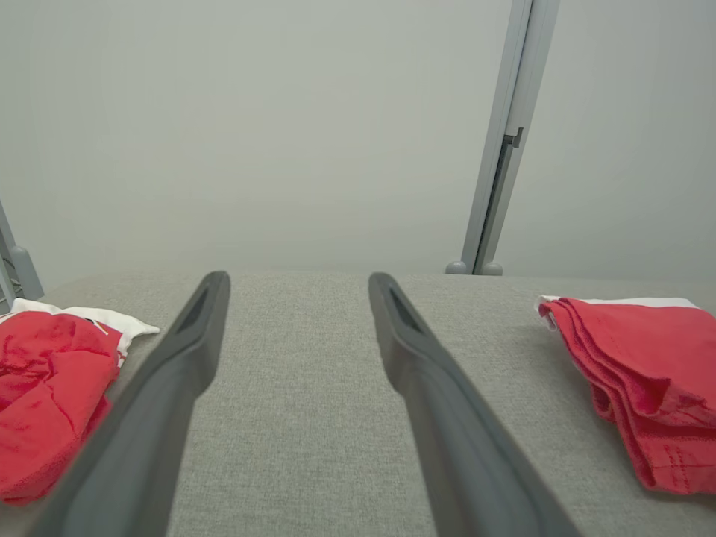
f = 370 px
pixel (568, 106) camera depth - 638mm.
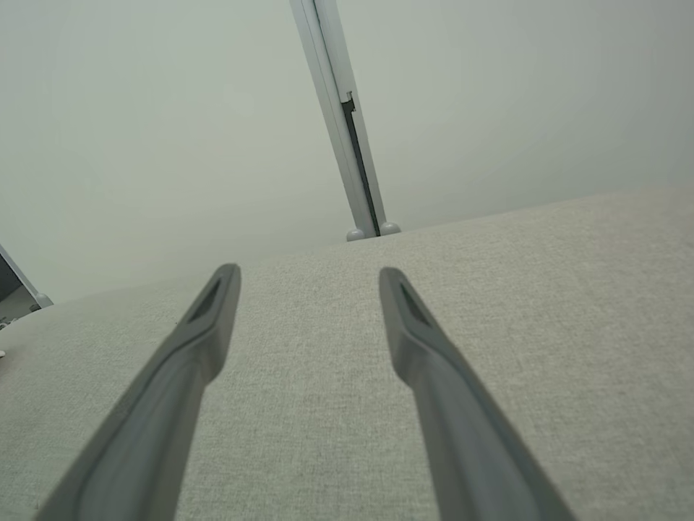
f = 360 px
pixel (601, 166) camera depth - 616mm.
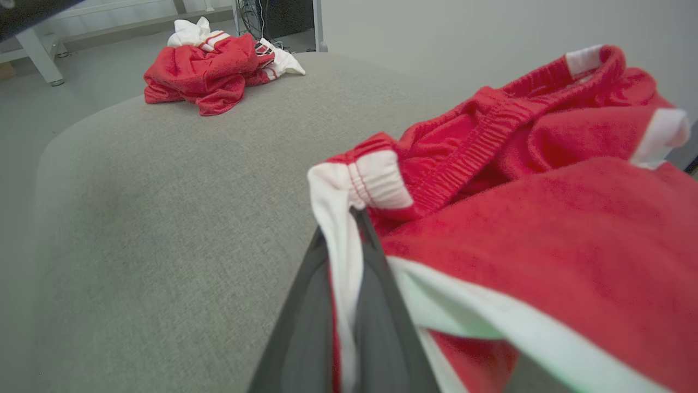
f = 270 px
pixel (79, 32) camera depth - 2095mm.
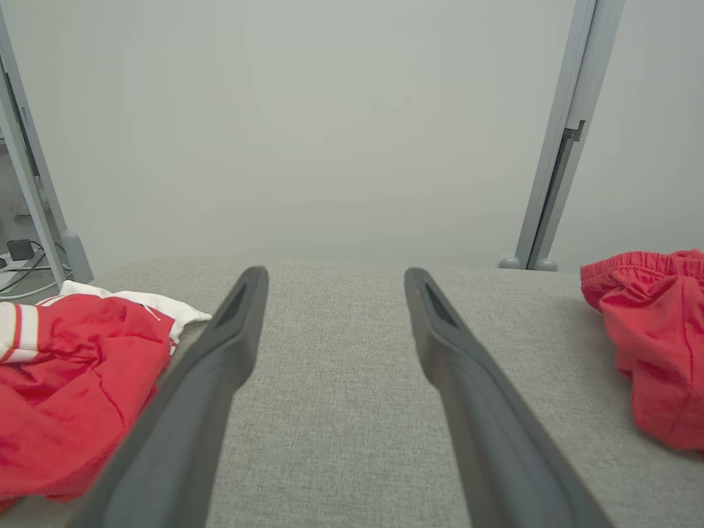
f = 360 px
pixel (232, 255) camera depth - 780mm.
